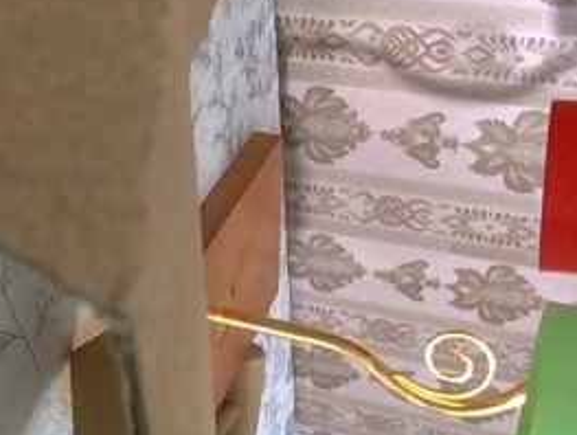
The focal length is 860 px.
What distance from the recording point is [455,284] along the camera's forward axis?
0.678m

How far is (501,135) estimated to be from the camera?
1.877 feet

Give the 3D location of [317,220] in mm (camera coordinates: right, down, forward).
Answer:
(20, 3, 671)

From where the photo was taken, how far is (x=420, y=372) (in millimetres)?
765

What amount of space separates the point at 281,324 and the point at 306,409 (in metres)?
0.416

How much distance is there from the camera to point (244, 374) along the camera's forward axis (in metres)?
0.531

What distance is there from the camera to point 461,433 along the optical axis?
0.803m

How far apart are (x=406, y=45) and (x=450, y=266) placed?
0.196m

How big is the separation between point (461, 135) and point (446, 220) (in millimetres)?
79

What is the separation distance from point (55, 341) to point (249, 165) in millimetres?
202

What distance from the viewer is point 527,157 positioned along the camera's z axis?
0.578 metres

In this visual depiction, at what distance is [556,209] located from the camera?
0.390 meters

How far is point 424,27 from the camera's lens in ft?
1.741

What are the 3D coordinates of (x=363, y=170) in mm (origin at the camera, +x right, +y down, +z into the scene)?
(51, -33, 622)

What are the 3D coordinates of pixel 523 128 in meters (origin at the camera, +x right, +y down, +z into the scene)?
(0.146, -0.056, 0.563)

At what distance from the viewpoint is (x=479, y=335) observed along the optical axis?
71.1cm
